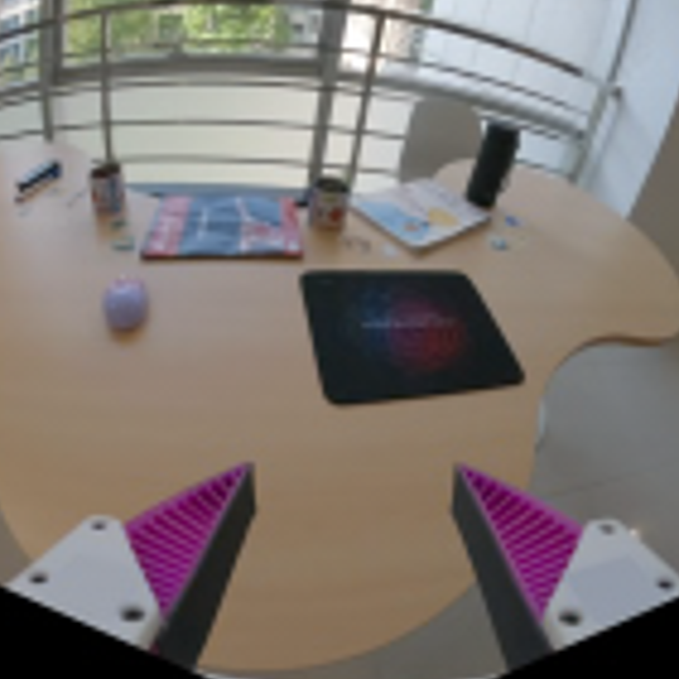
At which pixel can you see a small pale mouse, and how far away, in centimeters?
[127, 305], 51.3 centimeters

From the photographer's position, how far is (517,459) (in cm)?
47.4

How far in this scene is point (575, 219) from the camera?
1019 millimetres

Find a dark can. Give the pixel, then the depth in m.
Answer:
(108,199), 0.684 m

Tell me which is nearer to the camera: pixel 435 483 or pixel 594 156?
pixel 435 483

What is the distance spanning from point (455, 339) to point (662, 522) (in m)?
1.453

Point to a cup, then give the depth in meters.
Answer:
(329,204), 0.710 meters

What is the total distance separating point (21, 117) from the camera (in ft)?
5.241

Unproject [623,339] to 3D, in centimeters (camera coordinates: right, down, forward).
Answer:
(56.2, 0.8, 69.8)

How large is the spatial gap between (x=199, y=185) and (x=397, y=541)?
2148 mm

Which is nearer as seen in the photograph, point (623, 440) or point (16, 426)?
point (16, 426)

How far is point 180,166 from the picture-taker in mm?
1993

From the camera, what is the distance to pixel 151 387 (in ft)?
1.550

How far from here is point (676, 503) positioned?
1.229 meters

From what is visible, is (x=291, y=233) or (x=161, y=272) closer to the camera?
(x=161, y=272)

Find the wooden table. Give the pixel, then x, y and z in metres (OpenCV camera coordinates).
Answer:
[248,430], at (-0.102, 0.103, 0.457)

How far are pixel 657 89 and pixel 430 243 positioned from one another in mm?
1849

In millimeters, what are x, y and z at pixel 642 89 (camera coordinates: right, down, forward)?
(1573, -1276, 1437)

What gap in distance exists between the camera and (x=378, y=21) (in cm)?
145.5

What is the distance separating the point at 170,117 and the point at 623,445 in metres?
2.590

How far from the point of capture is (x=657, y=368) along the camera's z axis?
1.798m
